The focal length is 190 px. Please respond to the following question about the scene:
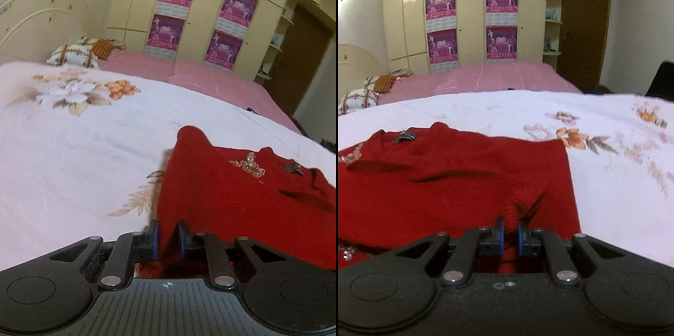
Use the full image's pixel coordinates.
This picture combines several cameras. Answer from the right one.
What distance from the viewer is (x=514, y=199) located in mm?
145

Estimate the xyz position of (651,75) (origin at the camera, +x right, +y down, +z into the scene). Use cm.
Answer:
(186.2, -122.6, 171.6)

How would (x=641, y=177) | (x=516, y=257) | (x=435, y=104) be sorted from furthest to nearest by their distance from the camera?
(x=435, y=104), (x=641, y=177), (x=516, y=257)

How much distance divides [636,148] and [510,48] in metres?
2.420

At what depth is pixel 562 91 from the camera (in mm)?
1085

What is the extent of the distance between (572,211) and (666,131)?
0.345 m

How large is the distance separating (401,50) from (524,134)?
2.688 meters

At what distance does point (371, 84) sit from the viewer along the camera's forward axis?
141.5 centimetres

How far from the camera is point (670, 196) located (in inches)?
7.12

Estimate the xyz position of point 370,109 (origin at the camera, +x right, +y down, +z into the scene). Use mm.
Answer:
(-361, -159, 402)

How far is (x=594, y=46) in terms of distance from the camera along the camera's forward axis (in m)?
2.436

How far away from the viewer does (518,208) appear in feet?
0.460

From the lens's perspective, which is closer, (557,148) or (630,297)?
(630,297)

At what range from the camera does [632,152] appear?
248mm

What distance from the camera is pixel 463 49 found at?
6.860ft

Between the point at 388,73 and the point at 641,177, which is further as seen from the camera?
the point at 388,73

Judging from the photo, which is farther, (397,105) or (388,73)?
(388,73)

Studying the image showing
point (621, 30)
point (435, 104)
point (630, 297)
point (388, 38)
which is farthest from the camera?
point (621, 30)

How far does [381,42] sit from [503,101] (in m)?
2.567

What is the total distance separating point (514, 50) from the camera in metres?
2.162

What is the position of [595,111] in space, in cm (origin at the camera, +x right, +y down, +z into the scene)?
(18.0, -11.5, 34.5)

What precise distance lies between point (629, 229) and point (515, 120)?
238 millimetres

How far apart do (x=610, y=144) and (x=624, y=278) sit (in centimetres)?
26.0
